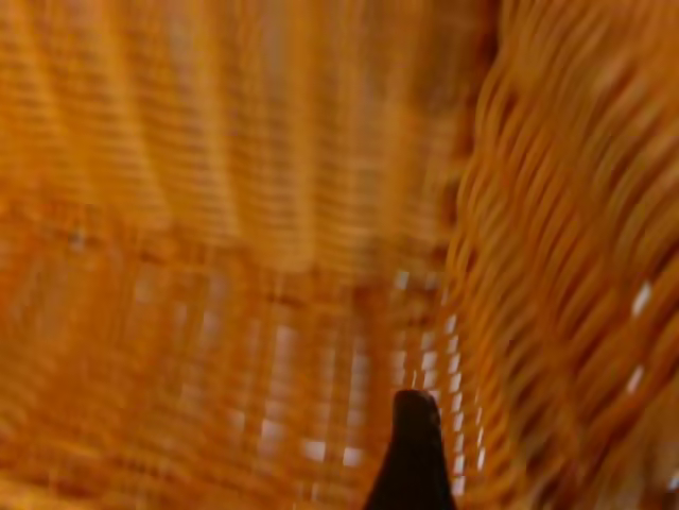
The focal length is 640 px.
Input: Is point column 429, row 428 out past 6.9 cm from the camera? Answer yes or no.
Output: yes
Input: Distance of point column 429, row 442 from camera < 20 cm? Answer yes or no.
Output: yes
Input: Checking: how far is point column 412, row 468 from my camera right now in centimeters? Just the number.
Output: 10
